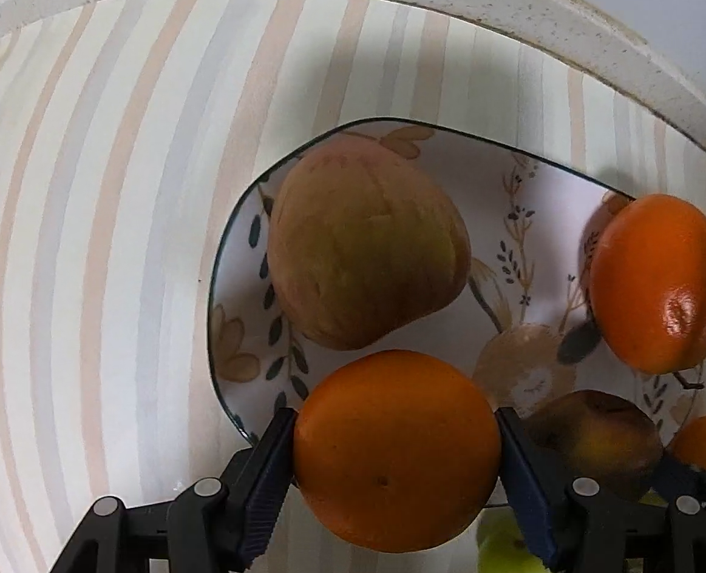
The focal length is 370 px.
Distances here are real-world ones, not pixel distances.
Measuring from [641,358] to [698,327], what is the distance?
30mm

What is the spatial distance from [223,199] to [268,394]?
0.277 feet

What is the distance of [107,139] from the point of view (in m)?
0.147

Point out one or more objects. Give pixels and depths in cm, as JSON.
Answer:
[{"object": "plate", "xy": [549, 188], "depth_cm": 15.0}, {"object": "orange", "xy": [395, 449], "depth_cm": 8.5}]

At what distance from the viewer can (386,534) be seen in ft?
0.271

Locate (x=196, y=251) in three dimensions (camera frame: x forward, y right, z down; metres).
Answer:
(0.152, -0.068, -0.016)

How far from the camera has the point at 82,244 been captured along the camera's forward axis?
0.145 meters

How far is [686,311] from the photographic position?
0.336ft

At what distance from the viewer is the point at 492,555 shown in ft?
0.451

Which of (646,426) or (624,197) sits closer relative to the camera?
(646,426)

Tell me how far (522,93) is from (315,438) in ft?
0.648

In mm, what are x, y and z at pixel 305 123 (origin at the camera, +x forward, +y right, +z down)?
(159, -23, -75)

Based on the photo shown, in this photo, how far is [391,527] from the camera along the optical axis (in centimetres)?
8.2

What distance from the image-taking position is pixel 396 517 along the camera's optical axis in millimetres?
82

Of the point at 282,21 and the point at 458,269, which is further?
the point at 282,21

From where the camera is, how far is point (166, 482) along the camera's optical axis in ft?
0.482

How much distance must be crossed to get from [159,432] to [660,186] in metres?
0.332

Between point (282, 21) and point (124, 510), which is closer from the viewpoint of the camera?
point (124, 510)
